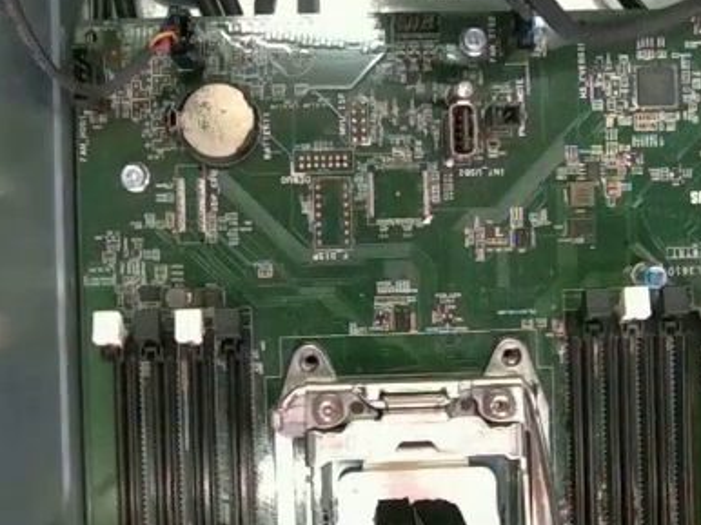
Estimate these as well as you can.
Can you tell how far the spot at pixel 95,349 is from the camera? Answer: 7.8 inches
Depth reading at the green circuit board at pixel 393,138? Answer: 7.9 inches
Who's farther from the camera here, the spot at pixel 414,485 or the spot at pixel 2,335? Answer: the spot at pixel 414,485
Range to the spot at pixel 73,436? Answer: 7.7 inches
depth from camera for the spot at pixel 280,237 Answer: 7.9 inches
